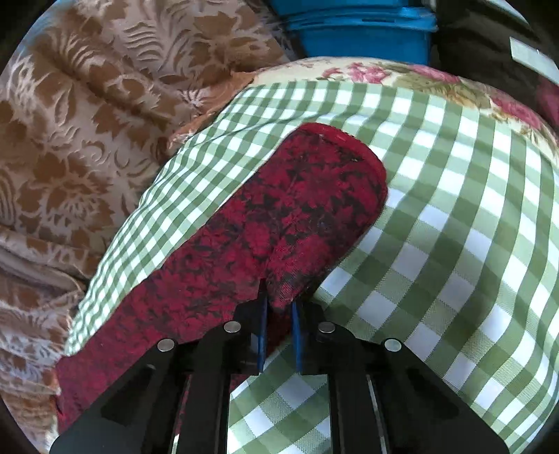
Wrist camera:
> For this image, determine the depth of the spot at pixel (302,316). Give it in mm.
The spot at pixel (302,316) sits about 85mm away.
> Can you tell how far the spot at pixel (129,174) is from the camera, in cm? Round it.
Somewhere near 25cm.
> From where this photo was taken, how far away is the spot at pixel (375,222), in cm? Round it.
Maybe 13cm.
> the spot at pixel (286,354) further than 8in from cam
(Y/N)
N
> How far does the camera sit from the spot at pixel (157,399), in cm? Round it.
It's about 4cm away.
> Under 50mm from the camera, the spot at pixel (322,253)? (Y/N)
N
